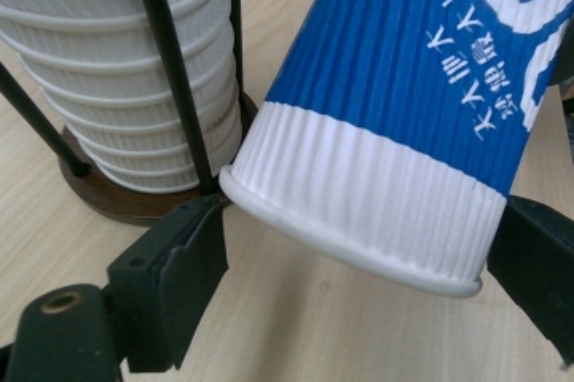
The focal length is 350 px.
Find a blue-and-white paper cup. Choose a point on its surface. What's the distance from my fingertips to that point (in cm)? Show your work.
Where the fingertips would meet: at (353, 213), depth ≈ 11.4 cm
Blue-and-white paper cup: at (373, 167), depth ≈ 6.7 cm
Forward = object depth − fingertip depth = 6.7 − 11.4 = -4.7 cm
Right of the fingertips ≈ 0.0 cm
Down from the fingertips ≈ -1.2 cm
Total distance = √(forward² + right² + down²) = √((-4.7)² + 0.0² + (-1.2)²) = 4.9 cm
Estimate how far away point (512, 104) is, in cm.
7.1
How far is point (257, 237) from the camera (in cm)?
18.1
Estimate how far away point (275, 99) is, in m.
0.077
